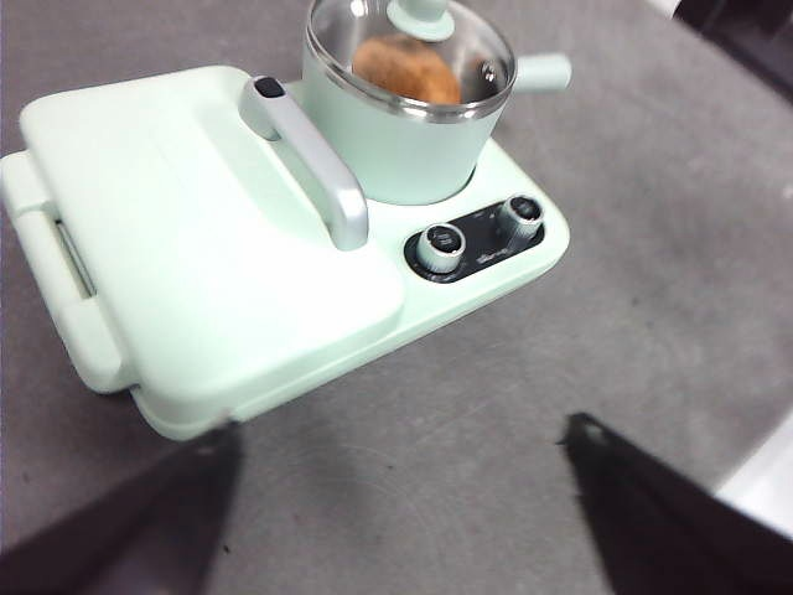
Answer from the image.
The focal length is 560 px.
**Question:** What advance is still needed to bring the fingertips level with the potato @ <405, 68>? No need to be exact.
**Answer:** 13 inches.

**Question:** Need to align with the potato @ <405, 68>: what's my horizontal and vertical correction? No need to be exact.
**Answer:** 0 inches to the left / 3 inches up.

